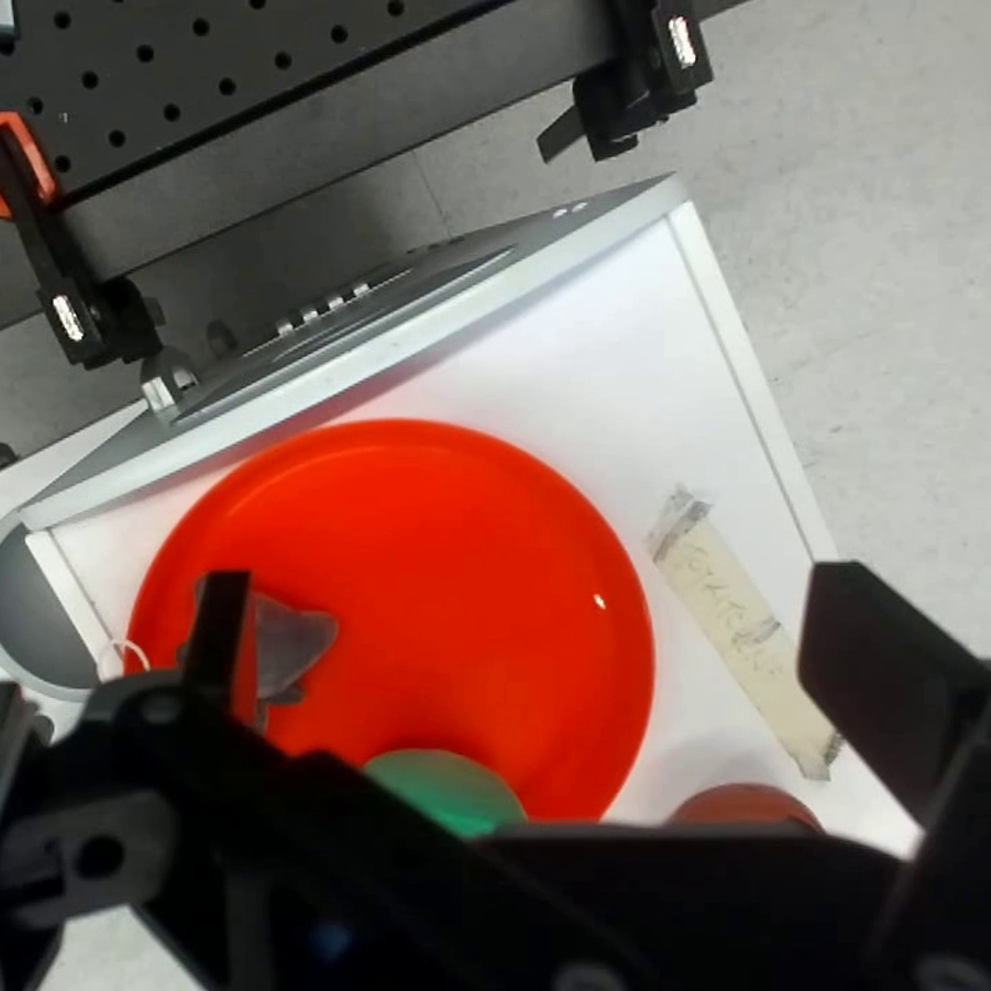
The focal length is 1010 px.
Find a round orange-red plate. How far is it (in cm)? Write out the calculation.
Position in the image: (398, 525)
Endpoints: (171, 534), (652, 665)
Size in the image = sqrt((652 - 171)**2 + (665 - 534)**2) = 499 px
Real size ~ 17.2 cm
Distance from the camera = focal length * real size / size in the image = 1010 * 17.2 / 499 = 34.8 cm
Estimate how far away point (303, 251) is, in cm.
110.7
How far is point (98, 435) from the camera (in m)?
0.737
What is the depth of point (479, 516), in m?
0.349
